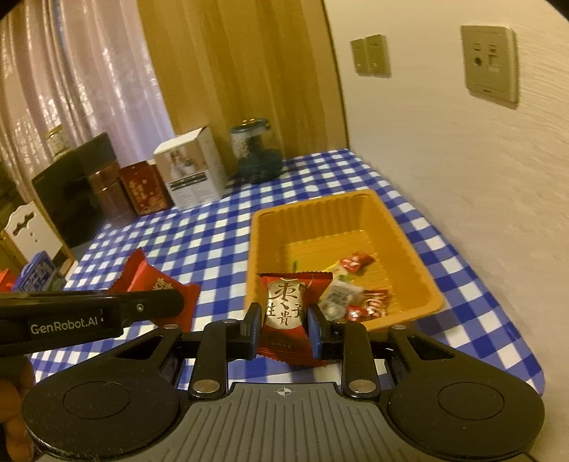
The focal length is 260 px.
If I'm looking through this camera, how far away is the point at (486,197)? (Unit: cm) Round it. -> About 27cm.
I'd like the distance from the camera to the point at (304,142). (Unit: cm) Round it. -> About 77cm.
Say which is nearer to the lens: the point at (64,206) or the point at (240,240). -> The point at (240,240).
Please estimate how far the point at (486,197) lies from the point at (220,252). (Unit: cm) Round it. -> About 46cm.
Which is farther from the spot the photo was taken from, the point at (220,252) or the point at (210,118)? -> The point at (210,118).
how far between the point at (64,206) and the point at (428,234)
(Unit: cm) Round it. -> About 123cm.
